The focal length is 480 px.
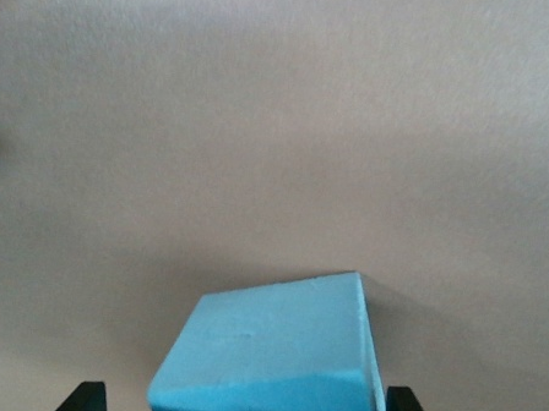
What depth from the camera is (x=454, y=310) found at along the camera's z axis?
0.547 ft

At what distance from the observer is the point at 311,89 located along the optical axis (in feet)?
0.507

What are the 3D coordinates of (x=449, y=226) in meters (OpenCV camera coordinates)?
(0.059, 0.007, 0.159)

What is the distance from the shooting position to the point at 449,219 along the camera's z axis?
15.9 centimetres

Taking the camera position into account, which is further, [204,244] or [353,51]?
[204,244]

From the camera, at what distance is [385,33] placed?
5.77 inches

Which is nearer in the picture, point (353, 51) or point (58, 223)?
point (353, 51)

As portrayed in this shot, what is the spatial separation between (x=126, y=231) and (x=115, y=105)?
0.152 feet

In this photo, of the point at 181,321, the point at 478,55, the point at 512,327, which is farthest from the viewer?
the point at 181,321

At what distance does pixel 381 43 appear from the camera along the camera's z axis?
0.484 ft

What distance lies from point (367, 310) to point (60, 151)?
126 mm

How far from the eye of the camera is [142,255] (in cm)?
18.1

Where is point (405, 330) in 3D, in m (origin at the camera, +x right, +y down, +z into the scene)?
(0.048, 0.046, 0.172)

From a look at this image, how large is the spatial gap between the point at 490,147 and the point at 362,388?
87mm

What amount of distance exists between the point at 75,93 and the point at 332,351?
123 millimetres

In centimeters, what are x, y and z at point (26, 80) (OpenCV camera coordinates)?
(-8.7, -4.4, 16.9)

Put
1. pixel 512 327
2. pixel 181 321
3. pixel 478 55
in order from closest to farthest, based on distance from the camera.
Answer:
pixel 478 55, pixel 512 327, pixel 181 321

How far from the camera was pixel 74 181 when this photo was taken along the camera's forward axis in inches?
6.97

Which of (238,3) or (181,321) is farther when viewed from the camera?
(181,321)

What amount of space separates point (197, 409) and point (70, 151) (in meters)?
0.104

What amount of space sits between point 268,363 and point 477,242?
83mm

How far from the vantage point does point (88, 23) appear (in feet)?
0.525

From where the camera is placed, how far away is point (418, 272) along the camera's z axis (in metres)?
0.165
